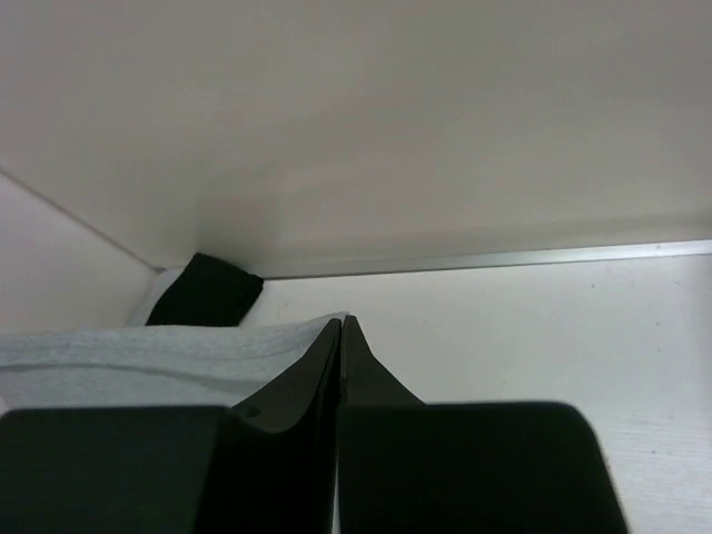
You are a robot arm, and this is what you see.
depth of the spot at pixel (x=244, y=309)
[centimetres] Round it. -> 76 centimeters
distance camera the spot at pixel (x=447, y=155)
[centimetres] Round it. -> 47 centimeters
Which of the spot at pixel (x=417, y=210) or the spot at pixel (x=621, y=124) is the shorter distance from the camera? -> the spot at pixel (x=621, y=124)
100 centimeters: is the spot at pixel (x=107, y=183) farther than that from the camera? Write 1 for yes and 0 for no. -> 0
